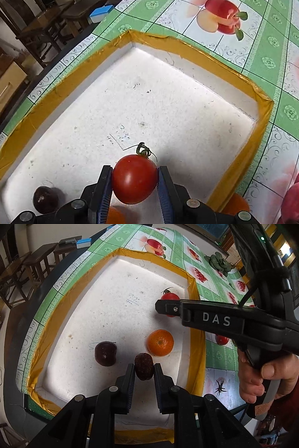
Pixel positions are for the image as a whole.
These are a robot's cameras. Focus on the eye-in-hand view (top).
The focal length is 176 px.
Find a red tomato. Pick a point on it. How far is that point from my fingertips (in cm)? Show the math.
Where the fingertips would meet: at (135, 174), depth ~ 12.9 cm
Red tomato: at (135, 179), depth ~ 10.3 cm
Ahead = object depth - fingertip depth = 10.3 - 12.9 = -2.6 cm
Right of the fingertips ~ 0.0 cm
Down from the fingertips ~ -0.4 cm
Total distance = sqrt(ahead**2 + right**2 + down**2) = sqrt((-2.6)**2 + 0.0**2 + (-0.4)**2) = 2.6 cm
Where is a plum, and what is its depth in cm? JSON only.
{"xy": [45, 199], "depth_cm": 14.6}
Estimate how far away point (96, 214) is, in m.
0.073
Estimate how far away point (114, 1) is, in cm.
92.3
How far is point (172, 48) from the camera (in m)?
0.172
